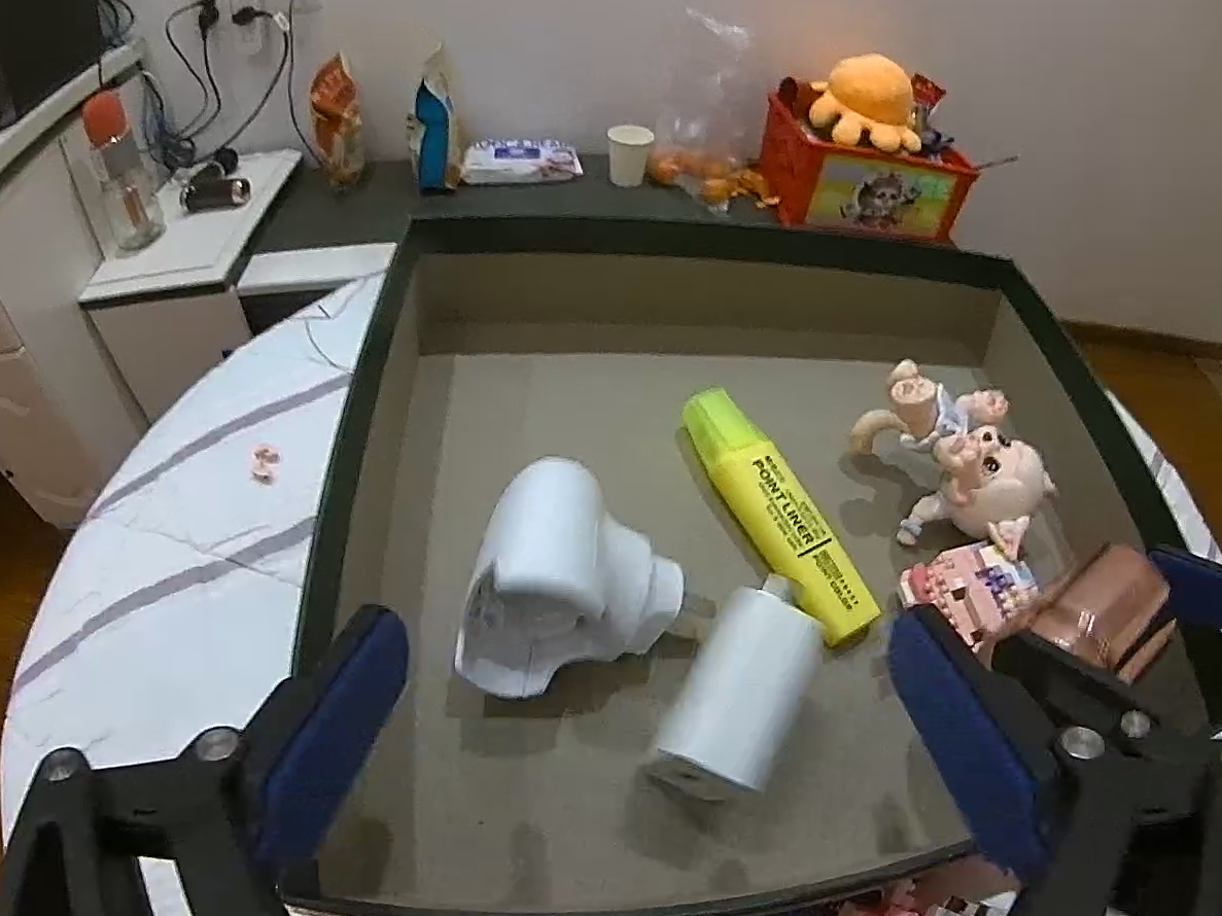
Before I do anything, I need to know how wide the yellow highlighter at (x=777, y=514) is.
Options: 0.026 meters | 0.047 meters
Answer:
0.026 meters
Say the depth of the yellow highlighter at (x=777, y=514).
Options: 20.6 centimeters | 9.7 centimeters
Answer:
20.6 centimeters
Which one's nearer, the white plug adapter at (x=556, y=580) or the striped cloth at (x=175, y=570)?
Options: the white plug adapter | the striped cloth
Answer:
the white plug adapter
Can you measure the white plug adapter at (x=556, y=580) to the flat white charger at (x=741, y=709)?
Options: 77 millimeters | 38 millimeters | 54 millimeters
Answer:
54 millimeters
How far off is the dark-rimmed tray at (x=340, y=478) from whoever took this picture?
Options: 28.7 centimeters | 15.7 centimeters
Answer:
15.7 centimeters
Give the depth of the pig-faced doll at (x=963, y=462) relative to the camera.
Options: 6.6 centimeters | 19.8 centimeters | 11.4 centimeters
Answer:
19.8 centimeters
